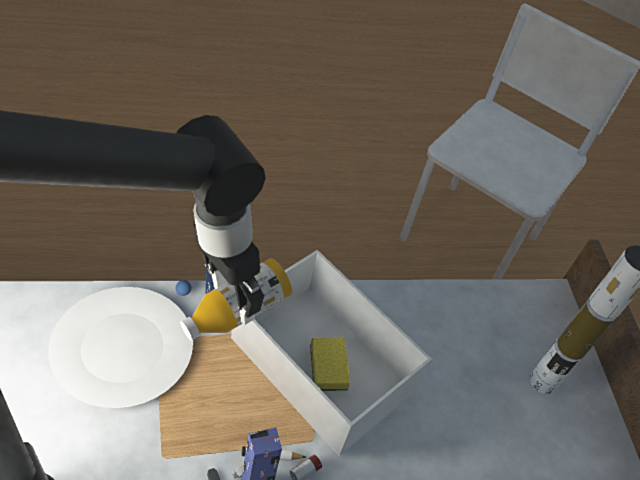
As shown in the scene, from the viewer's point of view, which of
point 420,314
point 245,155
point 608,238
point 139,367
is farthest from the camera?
point 608,238

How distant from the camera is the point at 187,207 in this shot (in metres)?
2.683

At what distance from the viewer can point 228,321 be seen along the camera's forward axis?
38.75 inches

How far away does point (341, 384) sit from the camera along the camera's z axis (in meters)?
1.291

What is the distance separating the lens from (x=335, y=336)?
1.384m

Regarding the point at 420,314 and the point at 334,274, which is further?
the point at 420,314

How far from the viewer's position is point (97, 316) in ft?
4.371

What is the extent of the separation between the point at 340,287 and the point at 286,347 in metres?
0.153

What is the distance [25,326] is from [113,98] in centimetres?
188.8

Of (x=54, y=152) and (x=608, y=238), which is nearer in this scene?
(x=54, y=152)

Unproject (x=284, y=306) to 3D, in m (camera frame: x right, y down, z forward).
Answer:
(-0.070, 0.131, 1.411)

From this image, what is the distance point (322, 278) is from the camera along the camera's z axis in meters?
1.389

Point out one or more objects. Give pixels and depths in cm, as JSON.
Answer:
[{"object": "bottle", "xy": [225, 304], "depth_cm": 98.3}, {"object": "plate", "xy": [119, 347], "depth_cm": 130.1}]

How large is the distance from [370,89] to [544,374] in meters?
2.187

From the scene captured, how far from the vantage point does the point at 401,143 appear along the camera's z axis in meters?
3.088

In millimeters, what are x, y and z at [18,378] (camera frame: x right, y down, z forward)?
(-524, 241, 1242)

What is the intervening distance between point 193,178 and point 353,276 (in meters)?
1.875

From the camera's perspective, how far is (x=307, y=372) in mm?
1325
